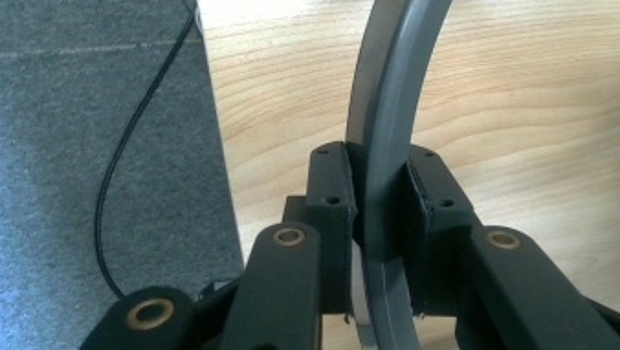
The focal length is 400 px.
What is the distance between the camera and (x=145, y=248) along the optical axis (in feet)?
2.920

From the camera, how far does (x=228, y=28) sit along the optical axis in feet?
0.697

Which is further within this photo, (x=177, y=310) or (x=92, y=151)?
(x=92, y=151)

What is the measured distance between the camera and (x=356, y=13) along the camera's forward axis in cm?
22.1

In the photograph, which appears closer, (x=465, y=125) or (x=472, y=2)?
(x=472, y=2)

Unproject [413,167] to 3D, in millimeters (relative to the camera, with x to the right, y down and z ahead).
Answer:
(24, -2, 91)

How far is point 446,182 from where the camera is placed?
8.5 centimetres

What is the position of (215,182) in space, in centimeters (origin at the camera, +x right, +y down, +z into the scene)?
(-20.2, 1.5, 87.7)

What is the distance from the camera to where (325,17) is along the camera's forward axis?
0.218 meters

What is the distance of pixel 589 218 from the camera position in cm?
28.5

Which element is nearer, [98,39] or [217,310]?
[217,310]

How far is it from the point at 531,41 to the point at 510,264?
0.752ft

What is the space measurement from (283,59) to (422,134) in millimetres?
98

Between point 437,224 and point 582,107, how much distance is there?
0.252 meters

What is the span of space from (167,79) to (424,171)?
31.66 inches

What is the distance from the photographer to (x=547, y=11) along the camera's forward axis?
0.238 meters

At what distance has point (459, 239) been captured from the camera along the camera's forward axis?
7.8 centimetres

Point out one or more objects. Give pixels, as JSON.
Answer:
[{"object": "black cable", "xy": [134, 123]}]
